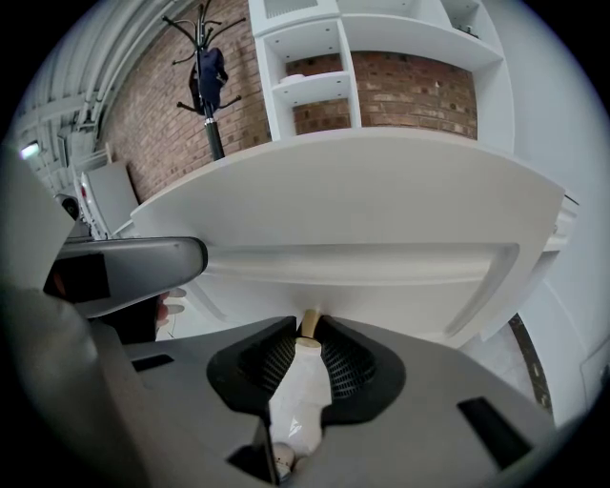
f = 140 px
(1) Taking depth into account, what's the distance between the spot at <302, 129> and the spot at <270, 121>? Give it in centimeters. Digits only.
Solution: 31.0
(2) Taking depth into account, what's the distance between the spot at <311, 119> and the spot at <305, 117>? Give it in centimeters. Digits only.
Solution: 3.2
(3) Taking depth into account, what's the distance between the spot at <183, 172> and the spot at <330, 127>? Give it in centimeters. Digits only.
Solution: 118.5
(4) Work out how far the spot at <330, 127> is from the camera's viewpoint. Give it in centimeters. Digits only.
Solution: 61.3
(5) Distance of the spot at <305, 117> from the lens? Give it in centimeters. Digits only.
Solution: 60.4
